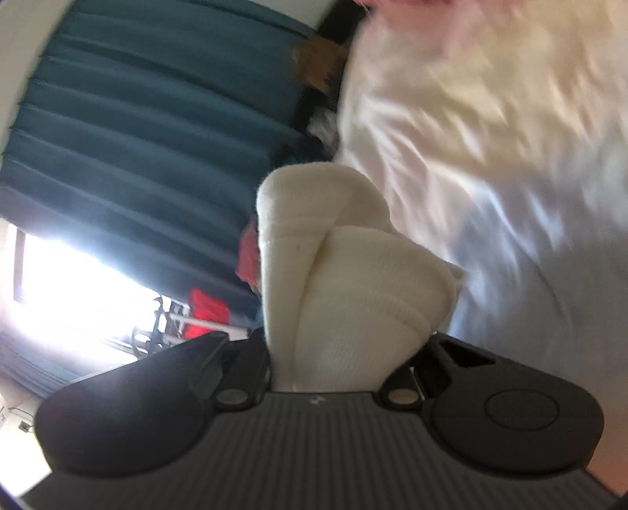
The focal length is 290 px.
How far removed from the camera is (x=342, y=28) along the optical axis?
1165 millimetres

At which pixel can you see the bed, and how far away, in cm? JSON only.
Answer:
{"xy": [510, 157], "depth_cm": 25.3}

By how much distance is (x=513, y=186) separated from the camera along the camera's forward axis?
0.24 meters

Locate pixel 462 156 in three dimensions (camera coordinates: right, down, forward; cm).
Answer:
(16.9, -10.7, 31.1)

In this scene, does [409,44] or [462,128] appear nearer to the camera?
[462,128]

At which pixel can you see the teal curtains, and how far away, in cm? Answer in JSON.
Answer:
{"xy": [137, 137], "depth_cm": 128.4}

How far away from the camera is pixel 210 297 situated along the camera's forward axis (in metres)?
1.25

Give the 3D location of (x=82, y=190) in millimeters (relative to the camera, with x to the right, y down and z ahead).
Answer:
(-1316, -307, 1204)

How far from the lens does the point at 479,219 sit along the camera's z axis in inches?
10.90

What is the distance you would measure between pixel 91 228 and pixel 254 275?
39.13 inches

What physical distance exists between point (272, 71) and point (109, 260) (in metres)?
1.42

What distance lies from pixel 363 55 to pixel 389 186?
1.011 feet

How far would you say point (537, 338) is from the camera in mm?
181

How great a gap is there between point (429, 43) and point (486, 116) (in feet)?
0.74

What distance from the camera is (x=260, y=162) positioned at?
1.54m

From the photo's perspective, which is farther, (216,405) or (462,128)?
(462,128)

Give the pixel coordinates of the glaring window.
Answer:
(79, 298)

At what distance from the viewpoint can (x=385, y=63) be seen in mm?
461

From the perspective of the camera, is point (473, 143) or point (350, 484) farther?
point (473, 143)

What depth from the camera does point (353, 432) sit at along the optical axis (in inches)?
1.84
